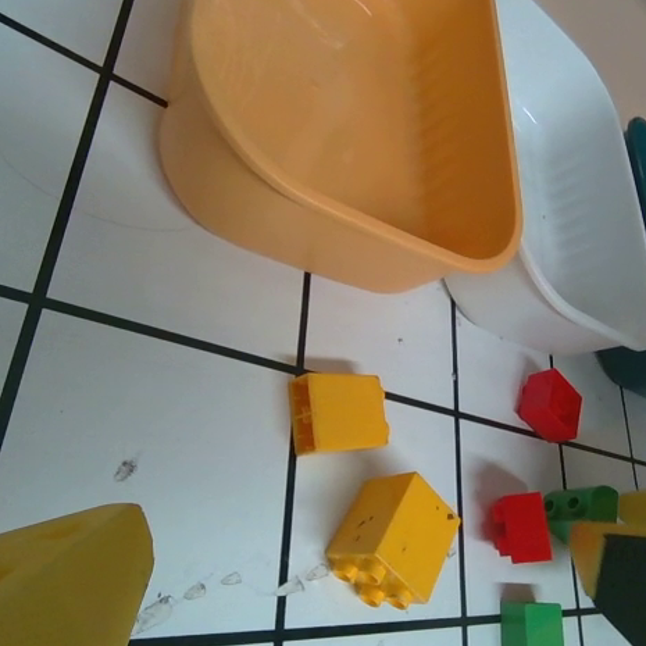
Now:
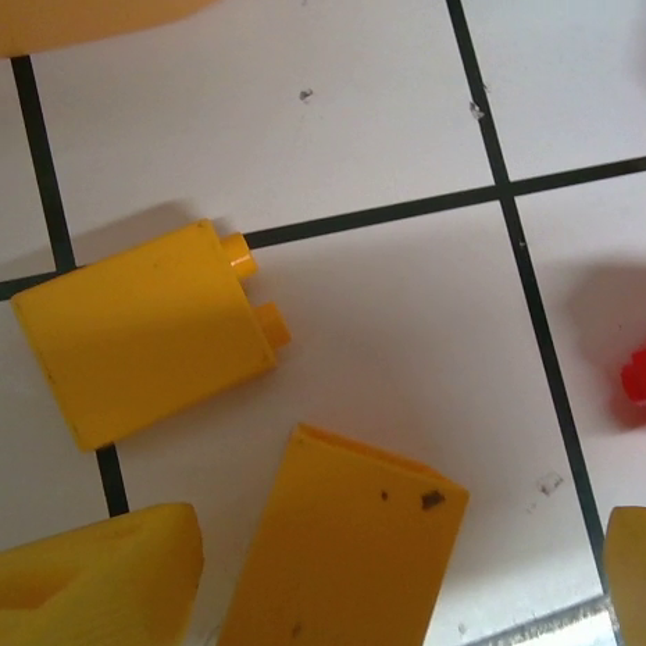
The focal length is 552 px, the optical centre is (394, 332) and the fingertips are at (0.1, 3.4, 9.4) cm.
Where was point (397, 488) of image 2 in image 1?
[441, 507]
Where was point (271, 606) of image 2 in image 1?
[397, 535]
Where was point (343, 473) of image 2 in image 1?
[427, 493]
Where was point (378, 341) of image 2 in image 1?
[404, 456]
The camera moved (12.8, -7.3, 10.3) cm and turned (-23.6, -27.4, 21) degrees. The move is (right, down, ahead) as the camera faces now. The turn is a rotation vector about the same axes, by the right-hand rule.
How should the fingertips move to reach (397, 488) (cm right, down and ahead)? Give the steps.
Match in image 1: (441, 507)
Lens distortion: small
Without the rotation = (441, 507) rotated by (23.6, 27.4, -21) degrees = (761, 197)
Parallax in x = 761 - 397 = 364 px
Pixels from centre = 761 - 394 = 367 px
Depth = (focal length * move right - pixels from centre * move ahead) / parallax = (552 * 12.8 - 367 * 10.3) / 364 = (7065.6 - 3780.1) / 364 = 3285.5 / 364 = 9.0 cm
Right of the camera = (x - centre x) * depth / focal length = (397 - 394) * 9.0 / 552 = 0.0 cm
Down from the camera = (y - centre y) * depth / focal length = (488 - 332) * 9.0 / 552 = 2.5 cm
Offset = (right, down, depth) - fingertips = (0.0, 2.5, 9.0) - (0.1, 3.4, 9.4) = (-0.1, -0.9, -0.4) cm
Between the fingers? yes
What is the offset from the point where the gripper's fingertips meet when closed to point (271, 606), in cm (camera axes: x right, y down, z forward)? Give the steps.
Match in image 1: (397, 535)
Lens distortion: small
Without the rotation = (397, 535) rotated by (23.6, 27.4, -21) degrees = (712, 243)
Parallax in x = 712 - 271 = 441 px
Pixels from centre = 712 - 394 = 318 px
Depth = (focal length * move right - pixels from centre * move ahead) / parallax = (552 * 12.8 - 318 * 10.3) / 441 = (7065.6 - 3275.4) / 441 = 3790.2 / 441 = 8.6 cm
Right of the camera = (x - centre x) * depth / focal length = (271 - 394) * 8.6 / 552 = -1.9 cm
Down from the camera = (y - centre y) * depth / focal length = (606 - 332) * 8.6 / 552 = 4.3 cm
Offset = (right, down, depth) - fingertips = (-1.9, 4.3, 8.6) - (0.1, 3.4, 9.4) = (-2.0, 0.9, -0.8) cm
Between the fingers? maybe
